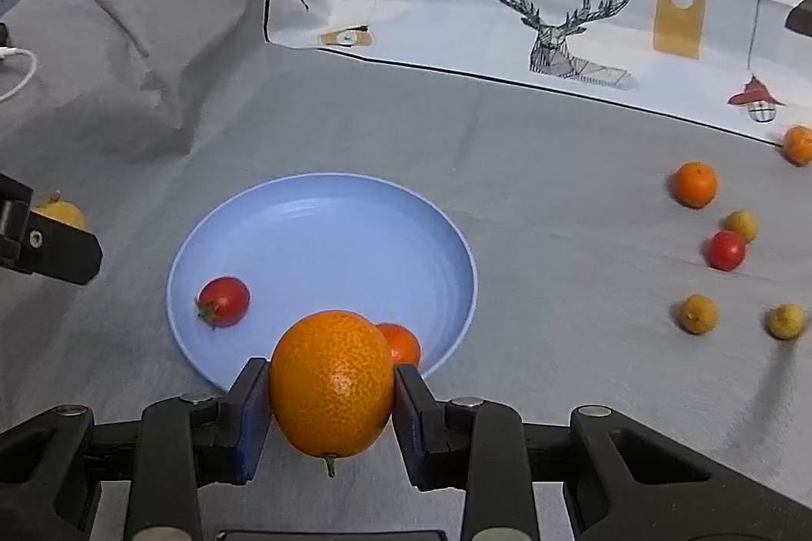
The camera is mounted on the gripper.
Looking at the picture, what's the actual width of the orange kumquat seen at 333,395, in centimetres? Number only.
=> 3.1
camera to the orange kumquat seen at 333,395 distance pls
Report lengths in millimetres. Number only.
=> 125
